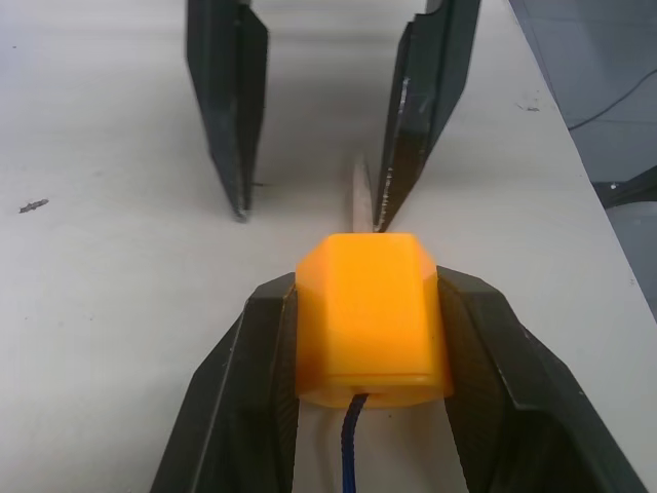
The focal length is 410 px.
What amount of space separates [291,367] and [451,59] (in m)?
0.075

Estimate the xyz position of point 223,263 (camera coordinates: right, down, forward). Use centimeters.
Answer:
(-2.7, 0.5, 10.3)

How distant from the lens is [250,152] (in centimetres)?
10.3

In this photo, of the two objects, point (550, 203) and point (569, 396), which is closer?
point (569, 396)

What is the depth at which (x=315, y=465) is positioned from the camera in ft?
0.271

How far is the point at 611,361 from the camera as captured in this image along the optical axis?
0.095 metres

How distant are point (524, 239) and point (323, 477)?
0.259ft

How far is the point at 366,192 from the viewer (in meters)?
0.115

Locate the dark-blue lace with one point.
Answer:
[351, 444]

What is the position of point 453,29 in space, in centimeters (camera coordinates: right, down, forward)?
(2.7, -4.8, 8.8)

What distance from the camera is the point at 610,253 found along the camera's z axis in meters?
0.110

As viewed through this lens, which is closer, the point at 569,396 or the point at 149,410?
the point at 569,396

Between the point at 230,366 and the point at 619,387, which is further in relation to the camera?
the point at 619,387

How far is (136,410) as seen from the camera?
0.085 meters

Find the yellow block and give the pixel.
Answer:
[372,313]

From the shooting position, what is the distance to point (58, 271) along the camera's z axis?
0.101 m

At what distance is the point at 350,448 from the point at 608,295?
78 millimetres

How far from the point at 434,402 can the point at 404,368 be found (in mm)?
26

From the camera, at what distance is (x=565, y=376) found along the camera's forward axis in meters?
0.061
